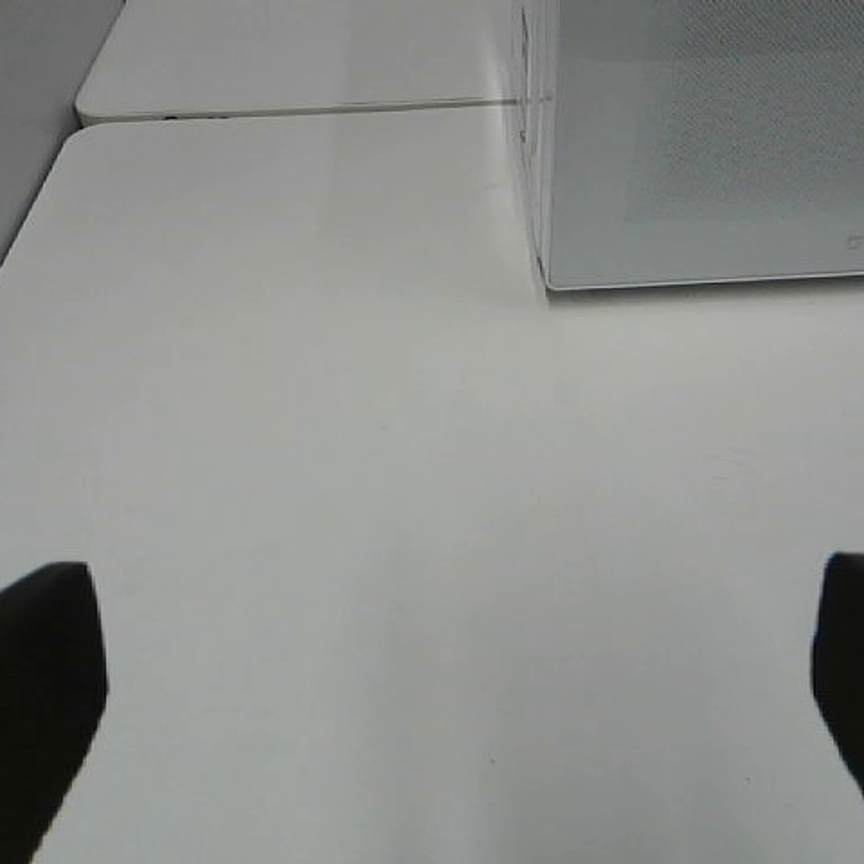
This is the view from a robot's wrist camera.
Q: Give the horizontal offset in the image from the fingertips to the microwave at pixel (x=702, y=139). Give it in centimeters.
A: Right by 12.2 cm.
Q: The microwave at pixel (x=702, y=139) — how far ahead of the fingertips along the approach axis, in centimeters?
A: 34.9 cm.
